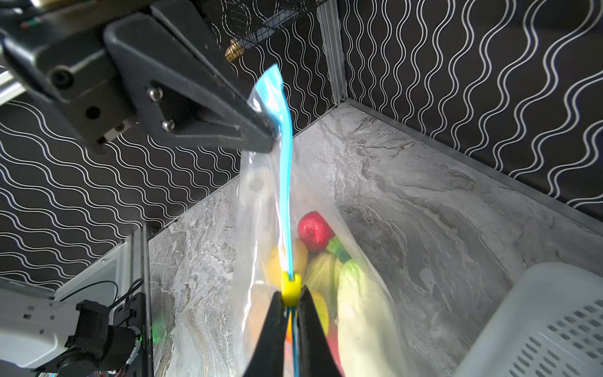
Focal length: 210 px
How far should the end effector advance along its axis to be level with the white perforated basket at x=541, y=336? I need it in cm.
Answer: 8.6 cm
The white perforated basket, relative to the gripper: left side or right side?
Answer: right
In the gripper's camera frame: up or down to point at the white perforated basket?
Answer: down
